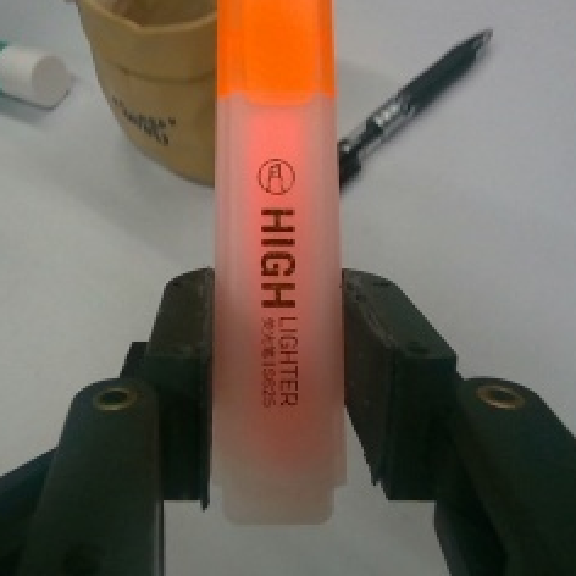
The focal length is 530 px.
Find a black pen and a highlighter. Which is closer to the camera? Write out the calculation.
Black pen: pixel (428, 86), depth ≈ 21.7 cm
Highlighter: pixel (277, 447), depth ≈ 8.7 cm
Comparison: 8.7 < 21.7
Answer: highlighter
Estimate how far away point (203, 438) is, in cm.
7.3
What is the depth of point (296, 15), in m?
0.09
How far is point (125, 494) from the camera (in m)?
0.05
